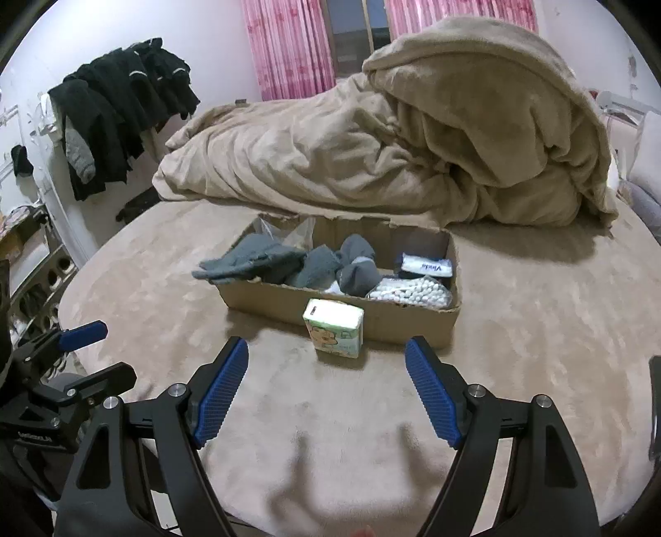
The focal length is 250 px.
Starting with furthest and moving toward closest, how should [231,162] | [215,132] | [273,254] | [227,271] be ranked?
[215,132] → [231,162] → [273,254] → [227,271]

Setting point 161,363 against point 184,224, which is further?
point 184,224

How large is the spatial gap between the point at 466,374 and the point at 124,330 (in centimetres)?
45.3

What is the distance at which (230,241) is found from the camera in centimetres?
43.9

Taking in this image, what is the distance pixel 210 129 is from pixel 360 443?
0.831 meters

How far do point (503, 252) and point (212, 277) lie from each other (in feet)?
1.297

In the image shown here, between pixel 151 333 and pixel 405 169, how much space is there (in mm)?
464

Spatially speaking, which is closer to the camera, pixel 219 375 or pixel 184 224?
pixel 219 375

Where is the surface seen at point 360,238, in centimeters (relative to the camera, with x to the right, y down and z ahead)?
(3.9, -3.8, 29.6)

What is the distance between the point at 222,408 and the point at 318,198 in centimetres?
41.3

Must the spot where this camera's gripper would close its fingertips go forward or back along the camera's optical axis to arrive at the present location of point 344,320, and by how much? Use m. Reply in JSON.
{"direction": "forward", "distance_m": 0.071}

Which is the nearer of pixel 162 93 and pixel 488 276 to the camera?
pixel 488 276

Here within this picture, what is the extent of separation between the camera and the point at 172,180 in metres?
0.673

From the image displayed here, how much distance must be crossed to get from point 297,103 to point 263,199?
418 mm

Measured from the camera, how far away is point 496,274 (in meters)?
0.294

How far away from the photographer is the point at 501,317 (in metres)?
0.241

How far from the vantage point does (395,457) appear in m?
0.161

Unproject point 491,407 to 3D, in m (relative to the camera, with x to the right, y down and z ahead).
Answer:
(0.053, 0.044, 0.061)

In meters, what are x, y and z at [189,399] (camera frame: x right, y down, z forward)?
(-0.047, 0.044, 0.070)

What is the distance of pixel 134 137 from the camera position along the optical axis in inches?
45.15

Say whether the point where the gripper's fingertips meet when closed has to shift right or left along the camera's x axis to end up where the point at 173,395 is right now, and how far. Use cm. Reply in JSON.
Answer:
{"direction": "left", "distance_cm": 5.4}

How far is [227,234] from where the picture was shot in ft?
1.514

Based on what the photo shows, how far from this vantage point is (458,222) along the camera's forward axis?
39.8cm

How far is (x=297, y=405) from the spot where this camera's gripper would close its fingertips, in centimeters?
12.1

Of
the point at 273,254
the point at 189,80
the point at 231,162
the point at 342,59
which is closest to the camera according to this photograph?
the point at 273,254

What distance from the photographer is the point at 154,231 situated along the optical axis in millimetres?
543

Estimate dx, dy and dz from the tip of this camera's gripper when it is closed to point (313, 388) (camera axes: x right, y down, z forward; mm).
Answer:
(-13, 73, 91)
